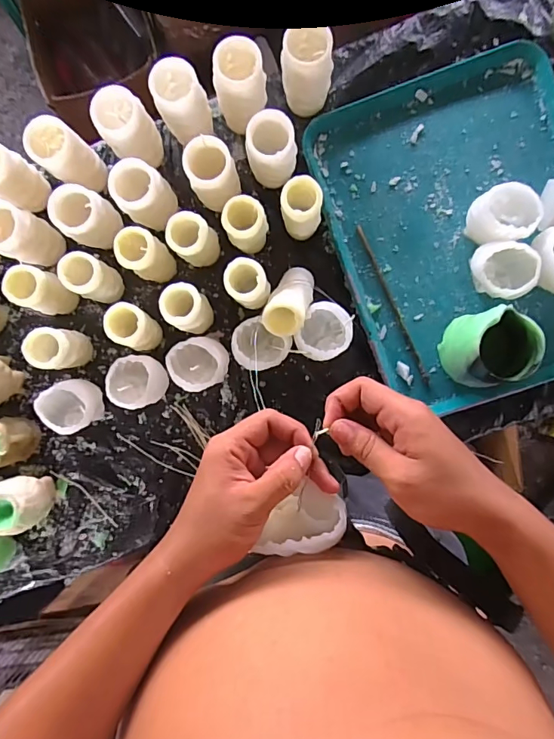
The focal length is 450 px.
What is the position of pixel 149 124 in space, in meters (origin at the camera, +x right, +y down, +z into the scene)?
(-0.167, -0.320, 0.594)

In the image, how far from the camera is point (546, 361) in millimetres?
602

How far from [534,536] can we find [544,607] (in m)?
0.051

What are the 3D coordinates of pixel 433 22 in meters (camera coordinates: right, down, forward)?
(0.219, -0.485, 0.636)

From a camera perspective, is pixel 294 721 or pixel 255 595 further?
pixel 255 595

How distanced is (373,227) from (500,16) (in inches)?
13.11

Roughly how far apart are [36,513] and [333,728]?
19.37 inches

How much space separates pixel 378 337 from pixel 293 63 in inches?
14.07

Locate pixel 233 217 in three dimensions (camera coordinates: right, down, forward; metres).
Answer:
(-0.053, -0.185, 0.553)

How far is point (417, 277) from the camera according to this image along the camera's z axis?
0.622 meters

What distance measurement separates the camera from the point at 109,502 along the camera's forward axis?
0.642 m

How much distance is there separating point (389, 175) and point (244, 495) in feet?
1.661

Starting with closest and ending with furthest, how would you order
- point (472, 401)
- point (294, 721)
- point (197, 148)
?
point (294, 721) < point (197, 148) < point (472, 401)

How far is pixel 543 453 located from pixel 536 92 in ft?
3.027

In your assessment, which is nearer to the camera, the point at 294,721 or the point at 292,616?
the point at 294,721

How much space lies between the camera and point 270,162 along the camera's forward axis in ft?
1.820

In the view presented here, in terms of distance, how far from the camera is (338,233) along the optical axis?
63.2 cm

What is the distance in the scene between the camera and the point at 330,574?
324 millimetres

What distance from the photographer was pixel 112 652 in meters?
0.298

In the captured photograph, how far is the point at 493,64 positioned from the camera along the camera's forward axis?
613 millimetres

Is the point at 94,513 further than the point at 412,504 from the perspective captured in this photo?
Yes

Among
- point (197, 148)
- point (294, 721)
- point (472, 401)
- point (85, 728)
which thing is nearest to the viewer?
point (294, 721)

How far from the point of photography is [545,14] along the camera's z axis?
621mm
